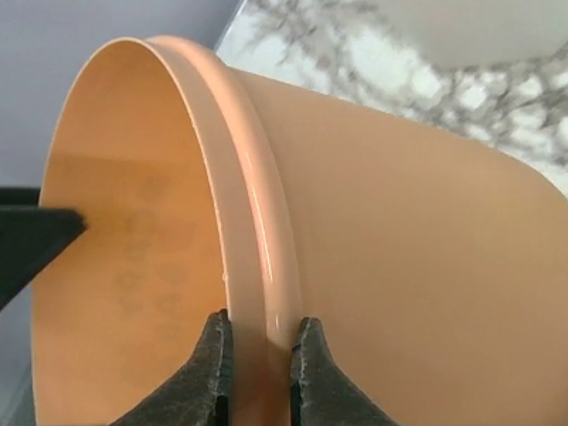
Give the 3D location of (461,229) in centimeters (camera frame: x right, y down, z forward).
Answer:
(6.4, 0.6, 20.0)

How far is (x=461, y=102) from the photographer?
45.9 cm

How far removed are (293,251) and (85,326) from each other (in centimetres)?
21.1

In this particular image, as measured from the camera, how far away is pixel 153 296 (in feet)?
1.068

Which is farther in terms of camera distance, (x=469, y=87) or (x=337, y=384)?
(x=469, y=87)

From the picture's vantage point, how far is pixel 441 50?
1.497 feet

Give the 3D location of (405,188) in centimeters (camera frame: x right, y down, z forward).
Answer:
(4.2, -0.8, 19.3)

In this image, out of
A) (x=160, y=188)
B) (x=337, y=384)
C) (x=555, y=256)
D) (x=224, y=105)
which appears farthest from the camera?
(x=160, y=188)

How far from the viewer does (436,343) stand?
0.584 ft

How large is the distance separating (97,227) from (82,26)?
342mm

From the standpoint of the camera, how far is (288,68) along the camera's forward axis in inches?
22.58

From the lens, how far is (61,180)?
0.296 metres

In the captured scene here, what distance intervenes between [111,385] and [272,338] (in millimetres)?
206

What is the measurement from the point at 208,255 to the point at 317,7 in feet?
1.114

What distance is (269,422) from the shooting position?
0.434 ft

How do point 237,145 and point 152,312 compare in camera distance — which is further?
point 152,312

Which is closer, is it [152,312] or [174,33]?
[152,312]

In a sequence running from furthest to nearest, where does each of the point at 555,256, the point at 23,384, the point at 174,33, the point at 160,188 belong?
the point at 23,384 → the point at 174,33 → the point at 160,188 → the point at 555,256

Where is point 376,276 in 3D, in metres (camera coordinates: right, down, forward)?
(0.028, 0.019, 0.167)

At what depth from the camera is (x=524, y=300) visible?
0.696 feet

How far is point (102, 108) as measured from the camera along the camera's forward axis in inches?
10.94

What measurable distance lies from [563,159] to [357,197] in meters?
0.295

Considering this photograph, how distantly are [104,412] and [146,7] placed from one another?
45.3cm
